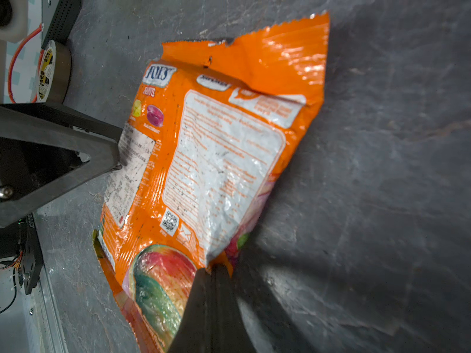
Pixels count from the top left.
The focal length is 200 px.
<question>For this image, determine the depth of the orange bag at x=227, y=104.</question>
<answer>8.9 cm.</answer>
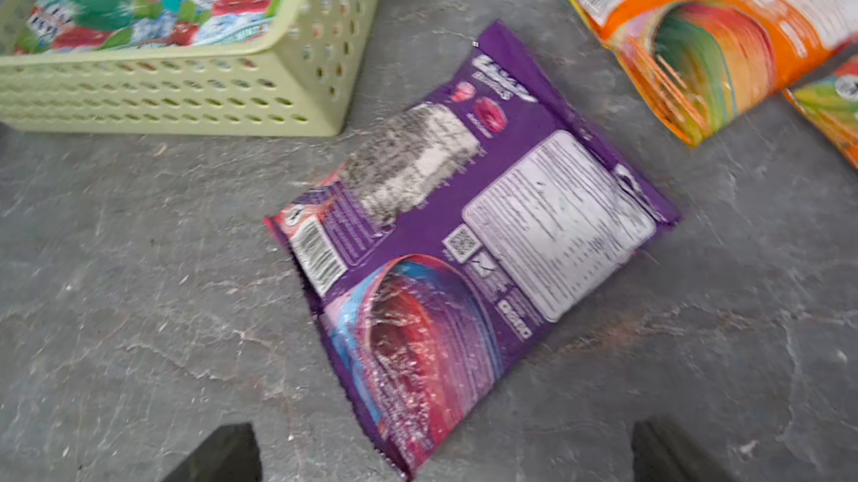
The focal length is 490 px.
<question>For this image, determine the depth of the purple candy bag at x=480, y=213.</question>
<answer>21.6 cm.</answer>
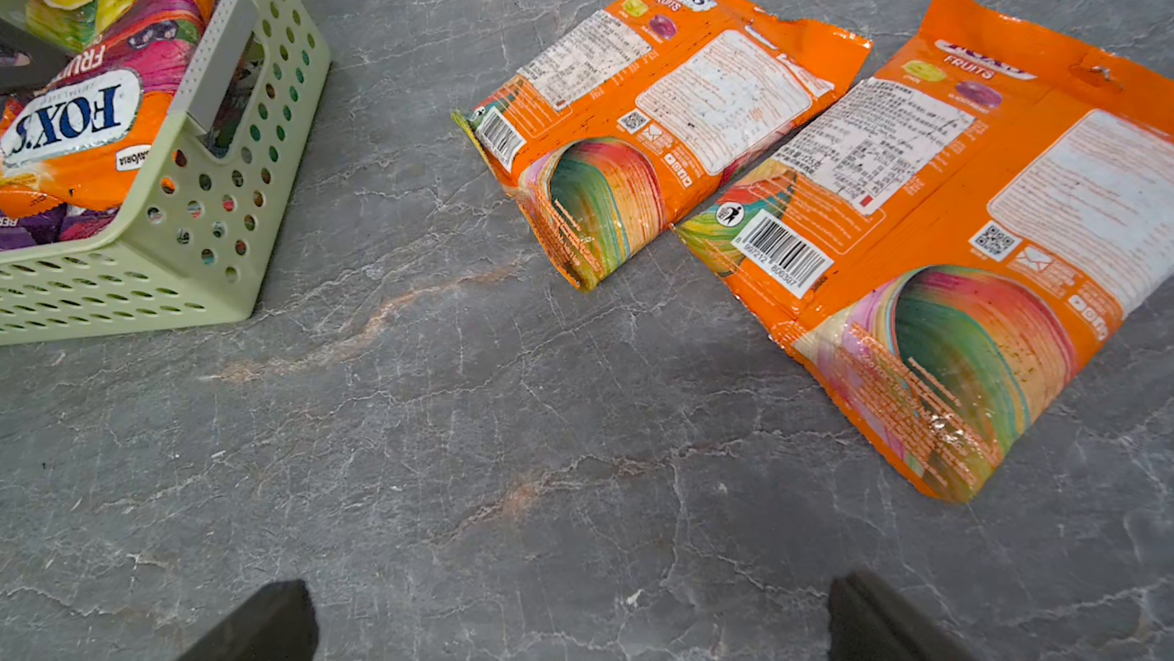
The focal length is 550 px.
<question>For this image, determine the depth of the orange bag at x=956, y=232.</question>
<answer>20.6 cm.</answer>
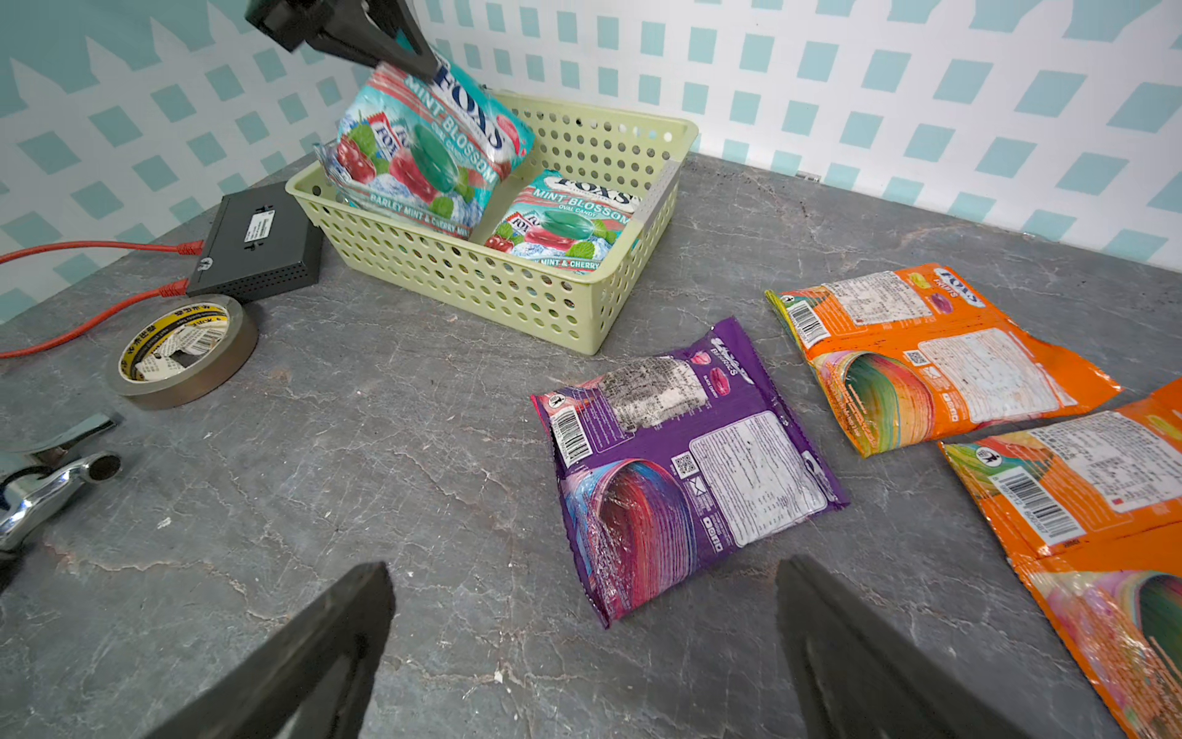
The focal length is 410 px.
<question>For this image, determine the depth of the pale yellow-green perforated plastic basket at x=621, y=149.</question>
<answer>41.6 cm.</answer>
